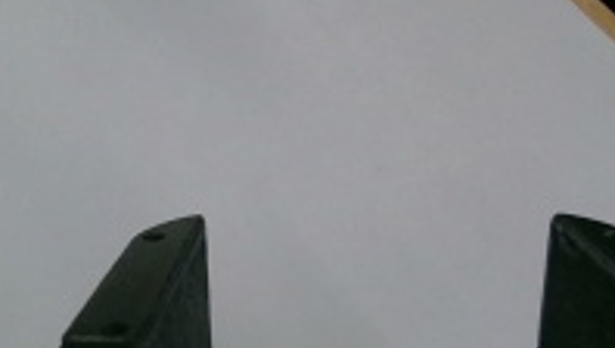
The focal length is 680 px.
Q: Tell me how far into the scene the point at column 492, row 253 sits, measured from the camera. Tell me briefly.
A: The camera is separated from the point at column 492, row 253 by 10.2 in.
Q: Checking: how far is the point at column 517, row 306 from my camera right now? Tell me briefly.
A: The z-distance from the camera to the point at column 517, row 306 is 9.8 in.
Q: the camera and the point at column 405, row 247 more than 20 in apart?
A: No.
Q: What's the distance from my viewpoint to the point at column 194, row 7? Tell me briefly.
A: The depth of the point at column 194, row 7 is 11.1 in.
